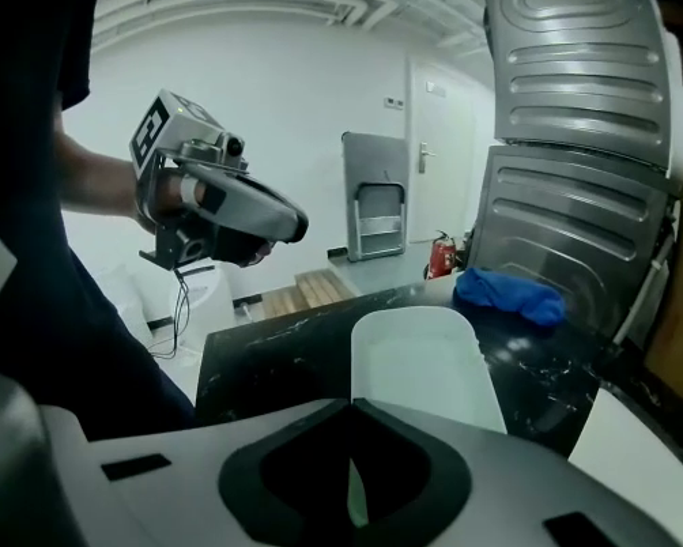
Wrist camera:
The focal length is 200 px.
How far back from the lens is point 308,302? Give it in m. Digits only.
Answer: 1.544
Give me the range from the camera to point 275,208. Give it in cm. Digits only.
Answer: 13.8
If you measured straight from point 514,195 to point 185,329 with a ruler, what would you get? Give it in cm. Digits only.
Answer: 182.6
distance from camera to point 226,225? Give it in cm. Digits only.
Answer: 14.3
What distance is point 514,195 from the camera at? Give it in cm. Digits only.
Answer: 46.6
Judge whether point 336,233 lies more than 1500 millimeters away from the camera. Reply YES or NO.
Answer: YES
